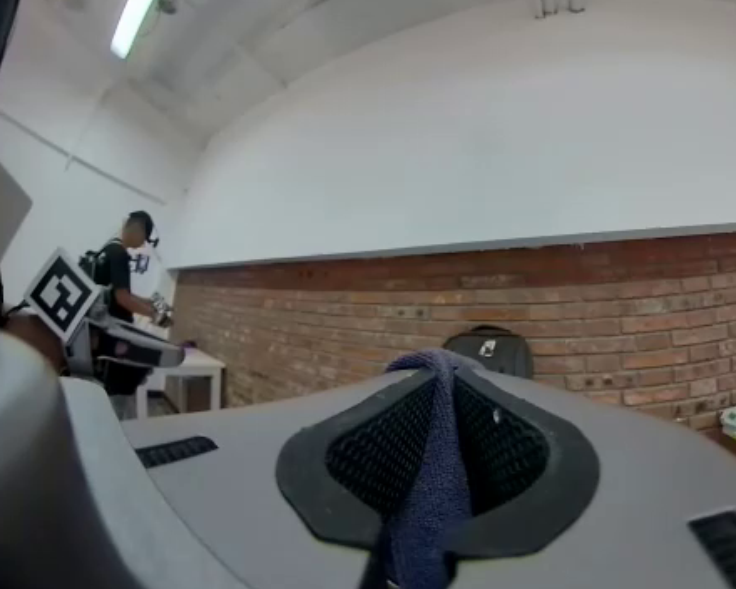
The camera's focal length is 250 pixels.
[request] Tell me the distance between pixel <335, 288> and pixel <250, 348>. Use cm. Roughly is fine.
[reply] 77 cm
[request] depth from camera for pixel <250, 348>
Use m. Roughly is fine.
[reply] 1.60 m
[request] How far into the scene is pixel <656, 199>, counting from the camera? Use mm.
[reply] 388 mm
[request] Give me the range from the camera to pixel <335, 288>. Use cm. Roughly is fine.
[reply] 125 cm
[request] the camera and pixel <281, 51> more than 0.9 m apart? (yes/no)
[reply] yes
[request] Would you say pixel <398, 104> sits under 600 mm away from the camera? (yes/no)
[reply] no
